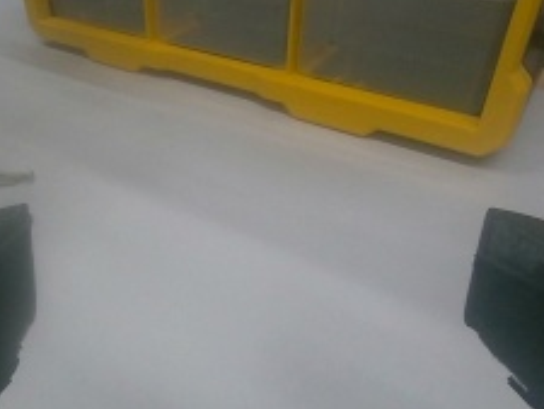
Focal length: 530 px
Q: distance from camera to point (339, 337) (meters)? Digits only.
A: 0.215
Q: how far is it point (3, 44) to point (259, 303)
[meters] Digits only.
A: 0.386
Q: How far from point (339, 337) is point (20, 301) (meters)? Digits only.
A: 0.157
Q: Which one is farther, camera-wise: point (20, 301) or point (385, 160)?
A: point (385, 160)
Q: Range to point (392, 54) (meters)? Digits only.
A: 0.317
